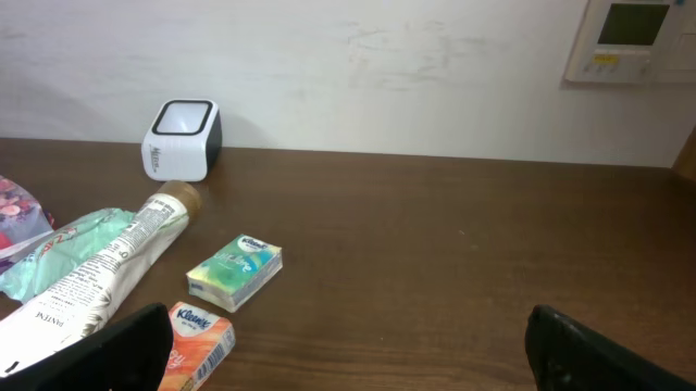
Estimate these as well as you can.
**If the two vertical halves of the frame changed places, would the white tube be found to the left of the centre line?
(1) yes (2) no**
(2)

**If a sensor reports each object's distance from the lens in meters, which reading would be lower, the green tissue pack @ <225, 280> or the white barcode scanner?
(1) the white barcode scanner (2) the green tissue pack**
(2)

**From the camera's view, would pushing the white tube on its right side make it slide toward the orange pack @ <203, 331>?
(1) no (2) yes**
(1)

**A hand reaching in from which edge of the photo is less likely to knock the green tissue pack @ <225, 280>, right or left?
(1) left (2) right**
(2)

**Which would a lidar pulse from the camera bounce back from later: the white barcode scanner or the green tissue pack @ <225, 280>?
(1) the green tissue pack (2) the white barcode scanner**
(2)

**For someone facing the lens head-on, which arm, right or left, would have to reach across their body to touch the orange pack @ <203, 331>?
(1) left (2) right**
(1)

